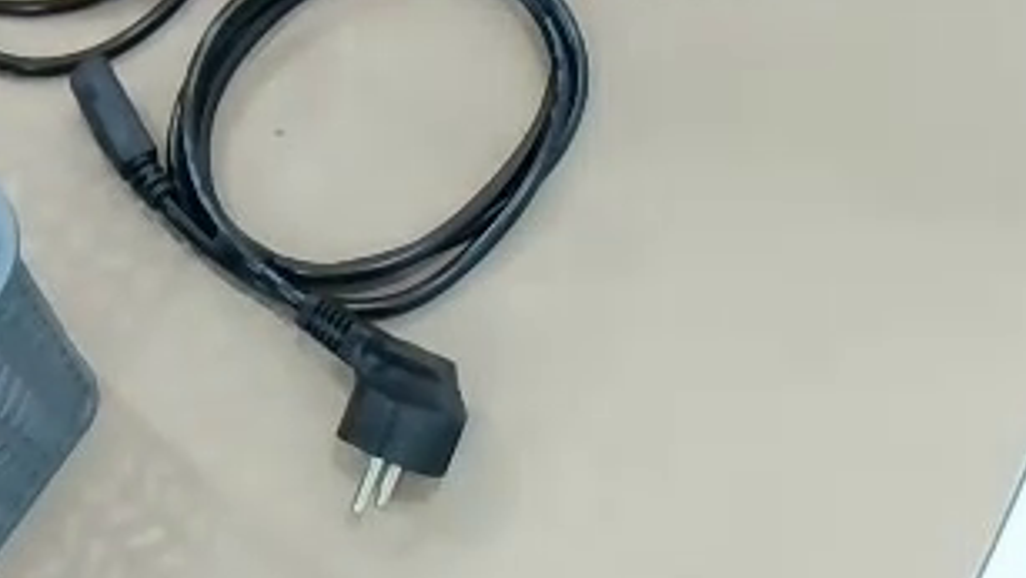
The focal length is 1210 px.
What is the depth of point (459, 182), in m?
0.42
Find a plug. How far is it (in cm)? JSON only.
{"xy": [402, 419], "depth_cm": 35.7}
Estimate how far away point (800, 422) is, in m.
0.39
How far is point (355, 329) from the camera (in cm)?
38.0
